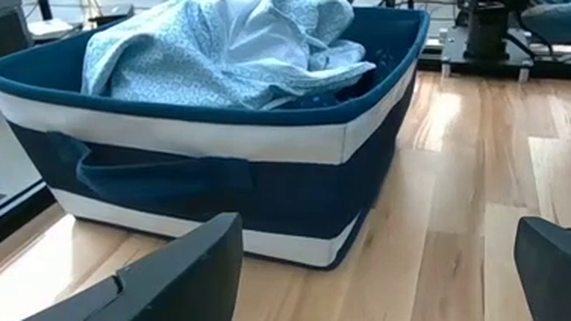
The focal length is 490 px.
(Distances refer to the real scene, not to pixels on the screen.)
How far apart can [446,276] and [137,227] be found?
0.23 metres

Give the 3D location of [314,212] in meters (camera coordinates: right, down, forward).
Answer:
(0.019, 0.033, 0.306)

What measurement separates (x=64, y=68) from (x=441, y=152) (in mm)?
354

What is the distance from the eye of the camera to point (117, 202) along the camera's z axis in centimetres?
37.3

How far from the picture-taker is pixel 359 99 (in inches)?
10.41

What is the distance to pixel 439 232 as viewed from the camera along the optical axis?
37.5 centimetres

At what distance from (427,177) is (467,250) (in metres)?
0.11

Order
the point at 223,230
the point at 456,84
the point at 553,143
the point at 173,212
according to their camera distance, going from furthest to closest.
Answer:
the point at 456,84
the point at 553,143
the point at 173,212
the point at 223,230

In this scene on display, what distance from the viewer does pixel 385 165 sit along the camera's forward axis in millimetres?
418

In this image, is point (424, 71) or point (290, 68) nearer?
point (290, 68)

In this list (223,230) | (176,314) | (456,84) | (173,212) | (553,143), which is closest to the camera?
(176,314)

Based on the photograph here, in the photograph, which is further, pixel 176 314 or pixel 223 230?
pixel 223 230

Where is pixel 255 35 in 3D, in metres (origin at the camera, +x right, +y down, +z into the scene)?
(-0.022, -0.095, 0.377)

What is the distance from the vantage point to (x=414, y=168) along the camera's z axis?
18.40 inches

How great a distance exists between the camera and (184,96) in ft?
1.19

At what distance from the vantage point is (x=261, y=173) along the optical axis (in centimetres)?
29.5

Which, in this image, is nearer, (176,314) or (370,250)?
(176,314)

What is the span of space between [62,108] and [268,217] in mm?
144

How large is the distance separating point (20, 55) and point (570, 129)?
0.53 m

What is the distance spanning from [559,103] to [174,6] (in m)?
0.48

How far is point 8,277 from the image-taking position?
1.196 ft

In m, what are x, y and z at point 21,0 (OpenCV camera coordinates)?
(-1.777, -1.087, 3.518)

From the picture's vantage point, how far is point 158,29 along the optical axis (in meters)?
0.36
